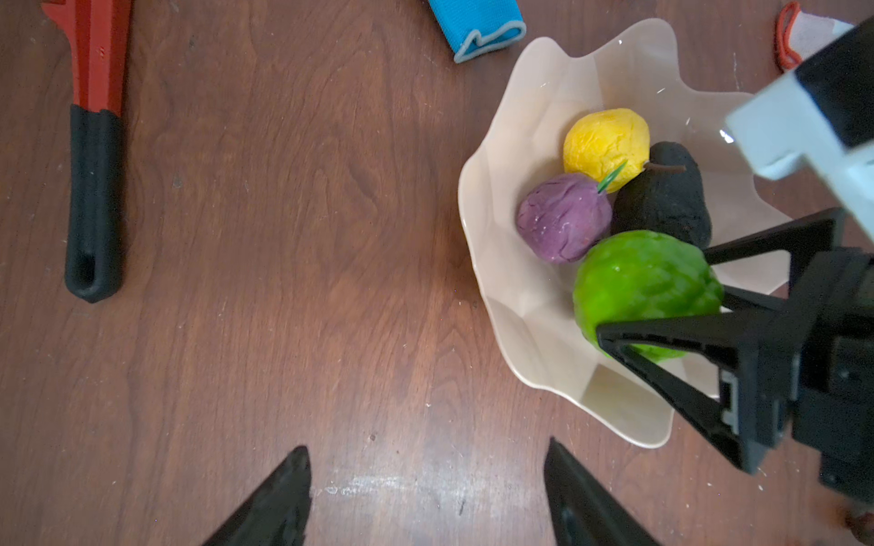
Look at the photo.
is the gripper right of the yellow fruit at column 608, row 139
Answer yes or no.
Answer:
no
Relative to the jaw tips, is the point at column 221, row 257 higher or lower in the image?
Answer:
The point at column 221, row 257 is higher in the image.
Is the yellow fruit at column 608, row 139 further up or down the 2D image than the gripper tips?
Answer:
In the 2D image, the yellow fruit at column 608, row 139 appears further up.
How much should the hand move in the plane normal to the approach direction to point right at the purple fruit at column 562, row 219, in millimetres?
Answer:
Move the gripper 89 millimetres to the right and 31 millimetres up.
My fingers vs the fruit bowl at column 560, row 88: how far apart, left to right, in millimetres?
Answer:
My estimate is 97 millimetres to the right.
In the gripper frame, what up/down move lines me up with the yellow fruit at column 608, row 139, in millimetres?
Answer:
Move 74 millimetres up.
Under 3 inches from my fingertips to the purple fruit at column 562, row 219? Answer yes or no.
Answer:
no
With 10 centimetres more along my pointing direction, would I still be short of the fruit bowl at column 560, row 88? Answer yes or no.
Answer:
yes
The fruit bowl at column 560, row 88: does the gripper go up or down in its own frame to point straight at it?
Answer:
In the gripper's own frame, pointing straight at the fruit bowl at column 560, row 88 requires the gripper to move up.
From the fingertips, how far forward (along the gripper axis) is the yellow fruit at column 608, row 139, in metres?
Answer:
0.173 metres along the approach axis.
